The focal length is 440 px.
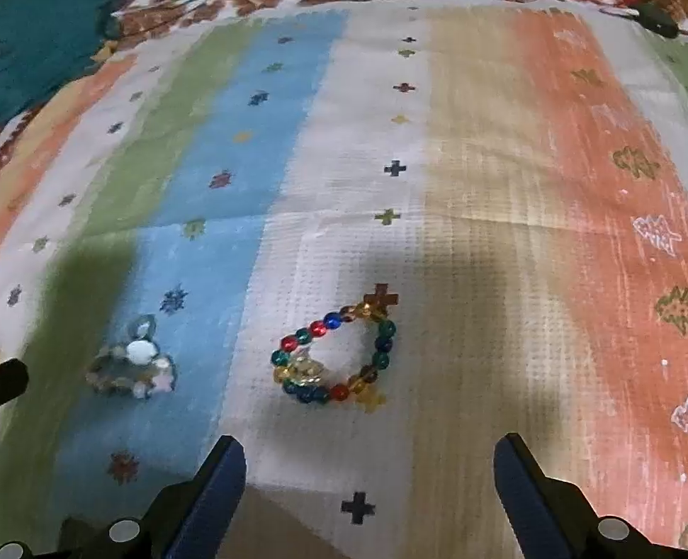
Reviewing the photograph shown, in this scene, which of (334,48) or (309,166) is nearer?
(309,166)

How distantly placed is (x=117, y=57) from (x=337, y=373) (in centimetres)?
69.0

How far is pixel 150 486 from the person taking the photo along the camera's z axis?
207 millimetres

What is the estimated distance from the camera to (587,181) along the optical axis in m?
0.273

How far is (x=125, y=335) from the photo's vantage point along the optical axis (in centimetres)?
26.9

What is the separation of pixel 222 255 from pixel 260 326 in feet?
0.223

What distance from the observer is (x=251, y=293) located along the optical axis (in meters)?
0.267

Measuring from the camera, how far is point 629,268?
22.9 centimetres

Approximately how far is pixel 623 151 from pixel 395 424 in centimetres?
27.9

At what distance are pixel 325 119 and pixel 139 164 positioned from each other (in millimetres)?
184

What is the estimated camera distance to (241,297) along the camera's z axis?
10.50 inches

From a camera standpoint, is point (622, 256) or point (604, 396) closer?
point (604, 396)

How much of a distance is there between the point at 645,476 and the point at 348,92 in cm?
37.4

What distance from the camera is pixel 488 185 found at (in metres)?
0.282

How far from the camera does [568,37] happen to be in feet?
1.328

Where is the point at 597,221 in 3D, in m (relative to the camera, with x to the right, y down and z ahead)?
(0.165, -0.043, 0.252)

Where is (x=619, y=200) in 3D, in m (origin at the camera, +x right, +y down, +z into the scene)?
(0.190, -0.061, 0.259)

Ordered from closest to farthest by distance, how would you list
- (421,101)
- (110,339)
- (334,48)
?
1. (110,339)
2. (421,101)
3. (334,48)

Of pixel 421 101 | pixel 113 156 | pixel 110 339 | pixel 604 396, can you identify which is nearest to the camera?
pixel 604 396

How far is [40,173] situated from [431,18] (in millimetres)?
507

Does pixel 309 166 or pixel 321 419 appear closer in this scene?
pixel 321 419

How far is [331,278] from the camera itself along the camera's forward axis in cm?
26.0

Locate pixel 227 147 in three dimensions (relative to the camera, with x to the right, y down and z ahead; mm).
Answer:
(-103, -118, 365)
